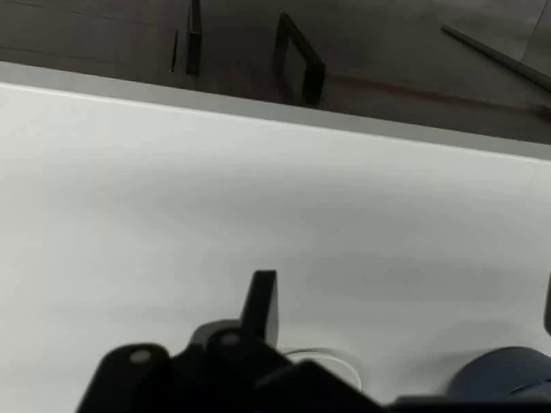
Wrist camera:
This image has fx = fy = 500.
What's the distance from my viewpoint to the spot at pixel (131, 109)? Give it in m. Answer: 0.329
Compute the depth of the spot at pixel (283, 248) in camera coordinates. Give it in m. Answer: 0.399
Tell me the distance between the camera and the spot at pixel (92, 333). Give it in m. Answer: 0.421
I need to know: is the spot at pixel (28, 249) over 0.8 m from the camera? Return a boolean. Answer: False
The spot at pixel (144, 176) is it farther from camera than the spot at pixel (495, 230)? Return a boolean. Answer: False
